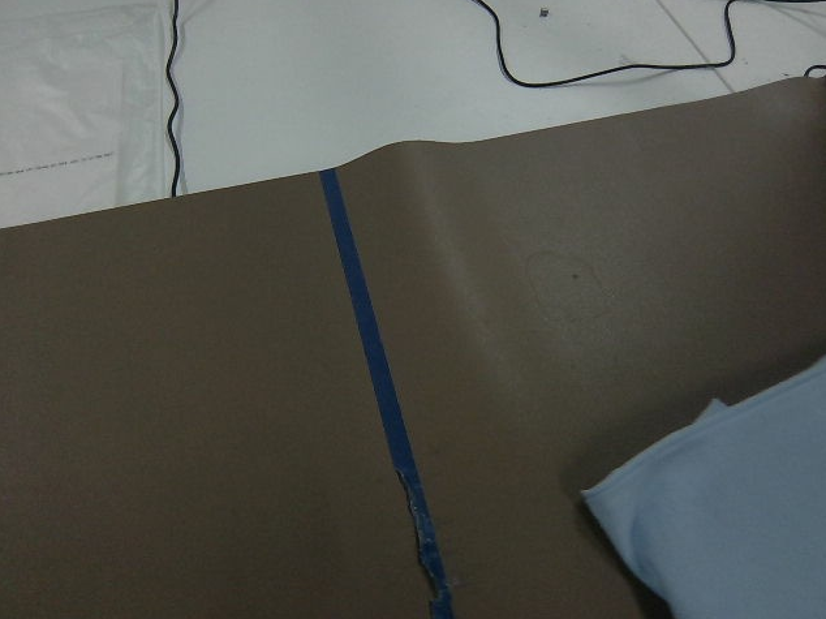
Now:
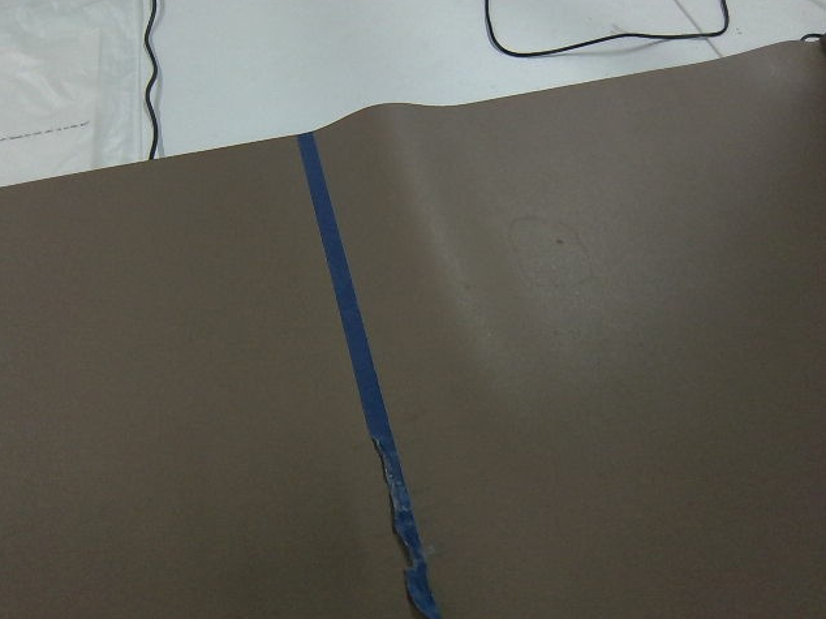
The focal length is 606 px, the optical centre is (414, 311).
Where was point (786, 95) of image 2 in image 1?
[793, 131]
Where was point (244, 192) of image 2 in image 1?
[269, 227]
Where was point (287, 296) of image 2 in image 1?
[312, 330]
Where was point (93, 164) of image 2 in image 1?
[117, 195]
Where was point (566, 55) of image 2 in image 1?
[576, 85]
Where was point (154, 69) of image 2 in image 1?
[175, 100]
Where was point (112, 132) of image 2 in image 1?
[136, 162]
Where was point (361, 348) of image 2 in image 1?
[385, 381]
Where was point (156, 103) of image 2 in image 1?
[178, 134]
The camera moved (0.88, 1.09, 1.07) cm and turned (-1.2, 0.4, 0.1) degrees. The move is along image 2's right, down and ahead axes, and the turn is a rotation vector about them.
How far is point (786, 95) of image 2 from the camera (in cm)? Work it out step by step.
In image 1: (793, 131)
Lens distortion: small
Without the rotation = (793, 131) rotated by (1.2, -0.4, -0.1) degrees = (789, 117)
Disparity in y = 117 - 95 = 22 px
Pixels from centre = 117 - 311 = -194 px
Depth = (focal length * move down - pixels from centre * move ahead) / disparity = (606 * 1.09 - (-194) * 1.07) / 22 = (660.54 - (-207.58)) / 22 = 868.12 / 22 = 39.5 cm
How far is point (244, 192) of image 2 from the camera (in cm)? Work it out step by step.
In image 1: (269, 227)
Lens distortion: small
Without the rotation = (269, 227) rotated by (1.2, -0.4, -0.1) degrees = (264, 214)
Disparity in y = 214 - 192 = 22 px
Pixels from centre = 214 - 311 = -97 px
Depth = (focal length * move down - pixels from centre * move ahead) / disparity = (606 * 1.09 - (-97) * 1.07) / 22 = (660.54 - (-103.79)) / 22 = 764.33 / 22 = 34.7 cm
